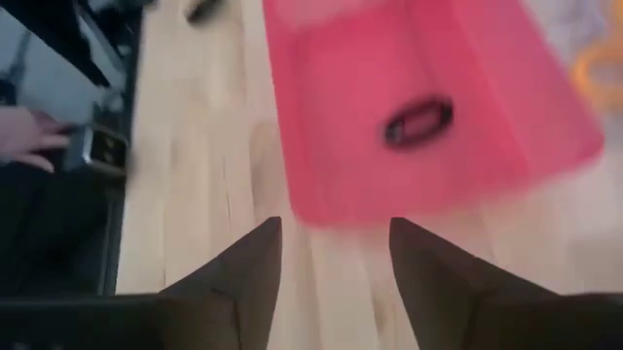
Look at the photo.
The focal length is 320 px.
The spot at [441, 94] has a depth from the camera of 27.8 centimetres.
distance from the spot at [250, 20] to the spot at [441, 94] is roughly 23.8 centimetres
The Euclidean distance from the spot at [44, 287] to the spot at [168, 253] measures 15.1 centimetres.
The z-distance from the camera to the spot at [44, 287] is 32.6 centimetres.
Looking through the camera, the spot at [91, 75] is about 120.6 centimetres away.
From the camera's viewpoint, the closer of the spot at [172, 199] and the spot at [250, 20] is the spot at [172, 199].
